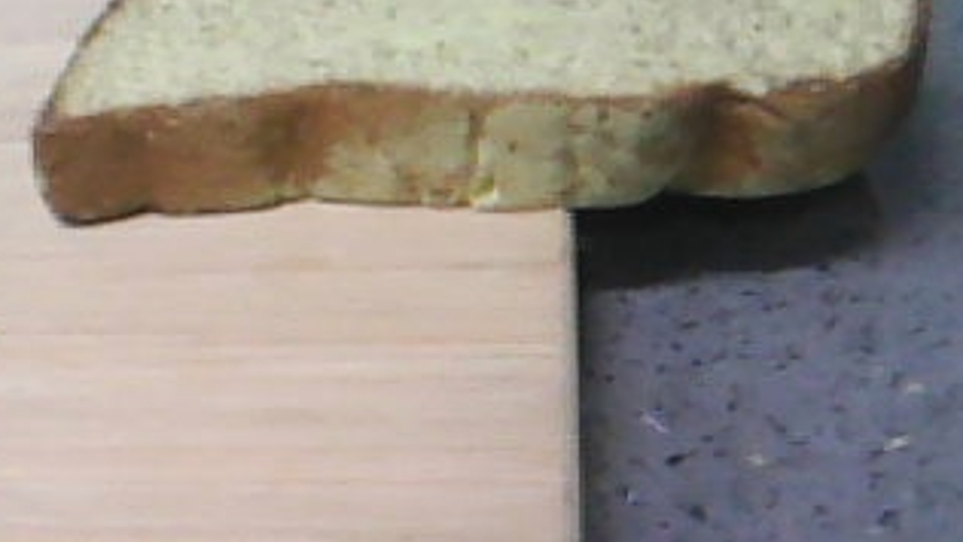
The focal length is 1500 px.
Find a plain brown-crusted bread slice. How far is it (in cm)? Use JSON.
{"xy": [443, 31], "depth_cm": 24.9}
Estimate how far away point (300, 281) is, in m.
0.224
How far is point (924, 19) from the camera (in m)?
0.245
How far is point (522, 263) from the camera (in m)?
0.222
